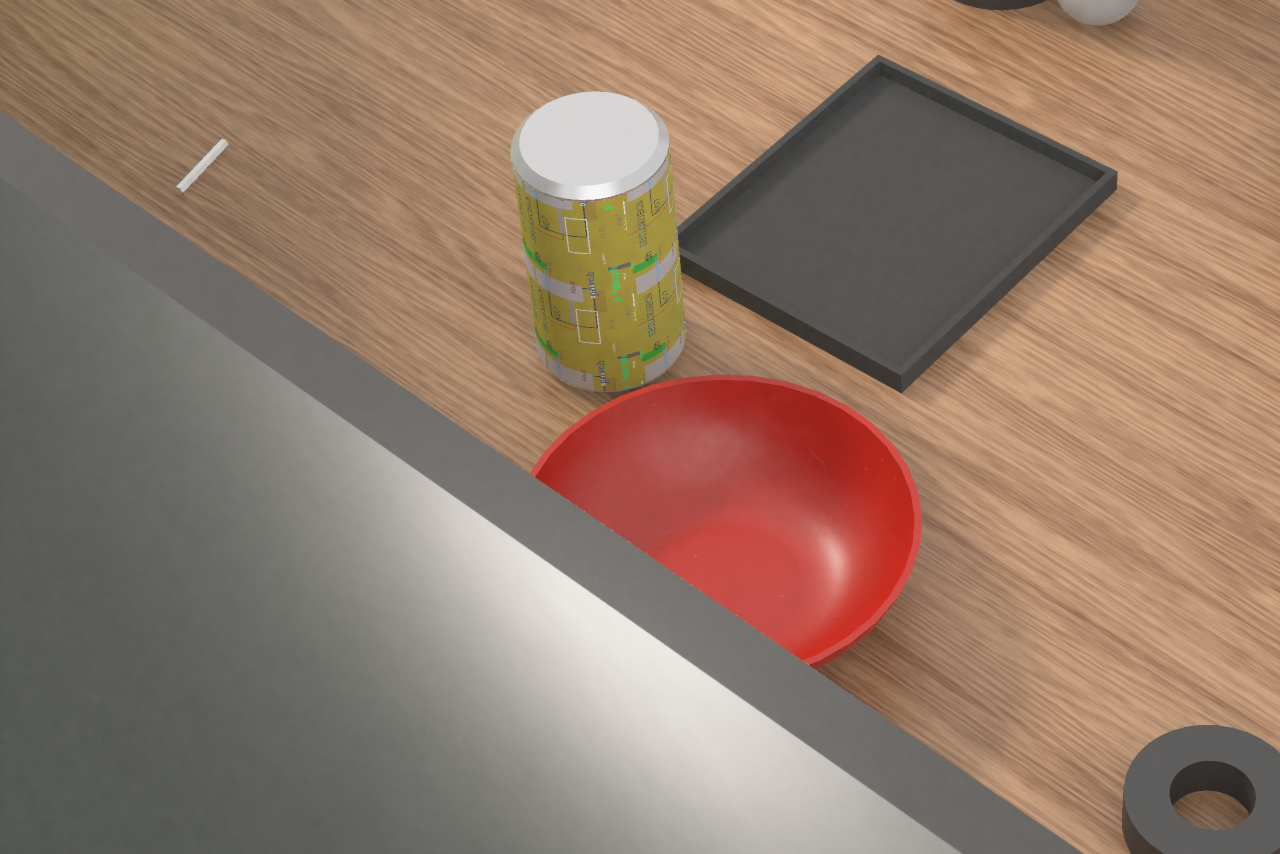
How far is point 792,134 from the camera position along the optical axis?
4.830 ft

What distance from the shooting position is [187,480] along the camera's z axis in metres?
1.041

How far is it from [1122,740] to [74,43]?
653mm

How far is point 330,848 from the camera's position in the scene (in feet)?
3.785

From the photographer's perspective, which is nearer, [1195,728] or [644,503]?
[1195,728]

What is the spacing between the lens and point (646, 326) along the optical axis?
4.451 ft

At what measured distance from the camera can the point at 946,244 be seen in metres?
1.427

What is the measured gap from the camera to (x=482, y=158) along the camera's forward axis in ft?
4.899

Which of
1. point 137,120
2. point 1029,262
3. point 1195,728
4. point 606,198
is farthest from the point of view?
point 137,120

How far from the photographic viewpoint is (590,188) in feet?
4.250

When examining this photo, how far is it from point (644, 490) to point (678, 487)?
0.58 inches

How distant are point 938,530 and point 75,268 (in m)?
0.445

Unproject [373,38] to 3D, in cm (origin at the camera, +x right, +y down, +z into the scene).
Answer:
(-13.0, -19.0, 155.8)

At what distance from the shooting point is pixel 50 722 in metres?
1.316

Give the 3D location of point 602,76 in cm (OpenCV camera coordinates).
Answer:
(-1.8, -16.8, 152.7)

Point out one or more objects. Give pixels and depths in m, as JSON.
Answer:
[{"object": "can", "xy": [600, 240], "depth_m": 1.312}]

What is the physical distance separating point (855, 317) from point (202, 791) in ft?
1.210

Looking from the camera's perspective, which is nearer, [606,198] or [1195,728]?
[1195,728]
